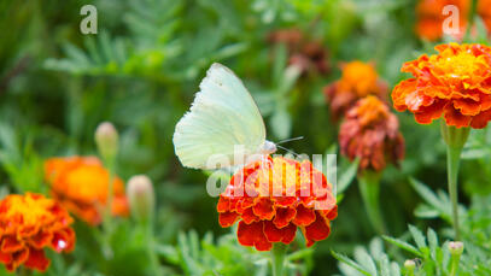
**Say the depth of the wilted brown flower at pixel (372, 135).**
About 19.1 inches from the camera.

**How wide is the green stem at pixel (454, 166), so I know how far to open the claw?**
My estimate is 0.2 inches.

**For a two-finger grasp, how wide is the butterfly wing?**
1.3 inches

**Camera distance of the green stem at pixel (454, 166)?**
16.8 inches.

**How long is the yellow flower center at pixel (459, 64), measured along its longest visible side?**
My estimate is 0.8 inches.

**How much length does the marigold flower bud at pixel (140, 197) have?**
It's about 0.8 inches long.

